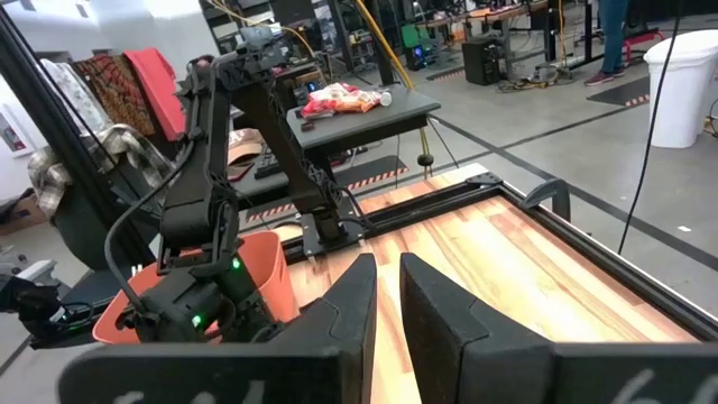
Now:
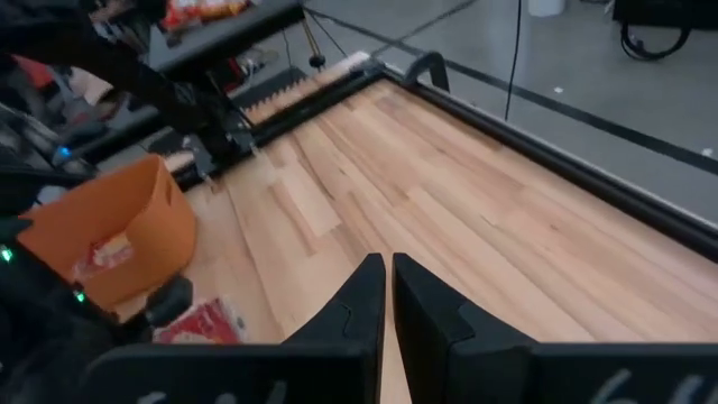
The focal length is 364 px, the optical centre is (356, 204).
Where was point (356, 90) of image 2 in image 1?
[469, 201]
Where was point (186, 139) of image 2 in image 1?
[299, 214]
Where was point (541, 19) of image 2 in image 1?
[662, 150]
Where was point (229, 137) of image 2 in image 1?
[340, 224]
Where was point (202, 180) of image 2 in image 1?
[306, 258]
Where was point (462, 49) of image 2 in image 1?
[570, 167]
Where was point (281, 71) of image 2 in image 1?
[381, 157]
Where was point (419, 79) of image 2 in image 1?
[540, 204]
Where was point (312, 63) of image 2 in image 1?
[420, 161]
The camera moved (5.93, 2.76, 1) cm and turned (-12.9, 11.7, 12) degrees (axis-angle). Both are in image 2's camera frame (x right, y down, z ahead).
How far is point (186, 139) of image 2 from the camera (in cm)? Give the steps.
Match in image 1: (299, 214)
Lens distortion: small
Without the rotation = (299, 214) rotated by (12.9, -11.7, -12) degrees = (213, 151)
Shift in x = 213 - 186 = 27 px
Pixels from centre = 213 - 356 = -143 px
Depth = (focal length · move right - pixels from centre · move ahead) / shift = (364 · 5.93 - (-143) · 1) / 27 = (2158.52 - (-143)) / 27 = 2301.52 / 27 = 85.2 cm
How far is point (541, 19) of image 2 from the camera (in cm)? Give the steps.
Match in image 1: (662, 150)
Lens distortion: small
Without the rotation = (662, 150) rotated by (12.9, -11.7, -12) degrees = (545, 23)
Shift in x = 545 - 541 = 4 px, too small to triangulate
Depth by eye ≈ 257.1 cm
